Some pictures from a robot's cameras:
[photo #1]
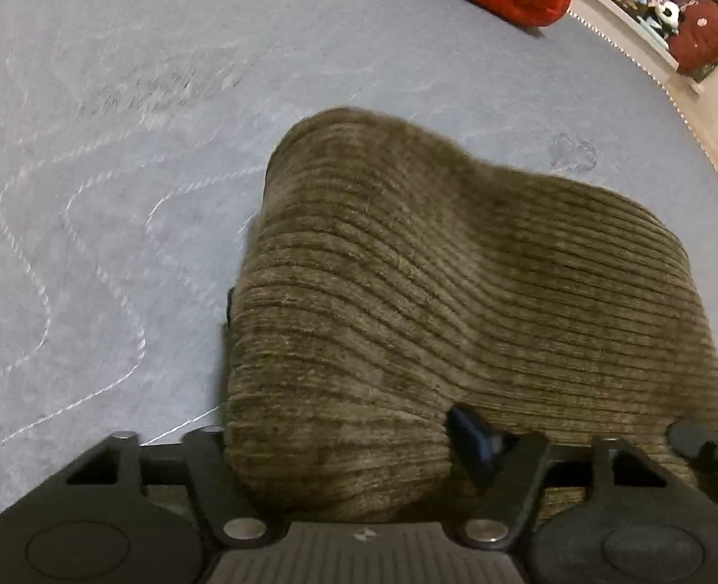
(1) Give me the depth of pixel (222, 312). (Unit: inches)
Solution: Approx. 7.4 in.
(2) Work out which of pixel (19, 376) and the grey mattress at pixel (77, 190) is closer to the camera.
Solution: Pixel (19, 376).
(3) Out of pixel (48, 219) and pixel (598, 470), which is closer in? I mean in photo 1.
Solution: Pixel (598, 470).
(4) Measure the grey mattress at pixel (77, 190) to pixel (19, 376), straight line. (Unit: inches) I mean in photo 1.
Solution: Approx. 4.2 in.
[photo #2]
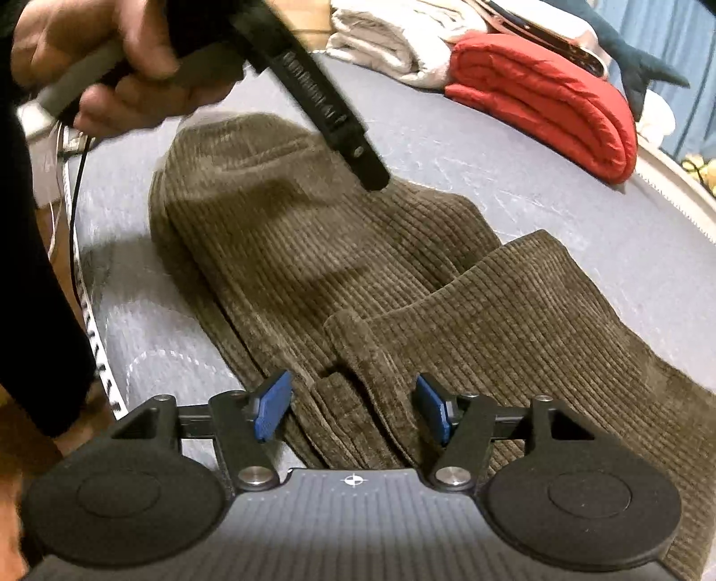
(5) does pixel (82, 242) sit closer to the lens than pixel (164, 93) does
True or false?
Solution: False.
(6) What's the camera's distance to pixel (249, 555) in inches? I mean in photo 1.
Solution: Approx. 2.1 in.
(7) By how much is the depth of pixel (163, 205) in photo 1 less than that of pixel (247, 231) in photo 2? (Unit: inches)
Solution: 1.6 in.
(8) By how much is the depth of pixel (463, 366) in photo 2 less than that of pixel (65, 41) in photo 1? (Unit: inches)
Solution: 2.1 in.
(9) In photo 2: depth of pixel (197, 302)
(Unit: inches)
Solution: Approx. 8.5 in.
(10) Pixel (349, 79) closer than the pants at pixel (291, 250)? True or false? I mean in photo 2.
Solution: False.
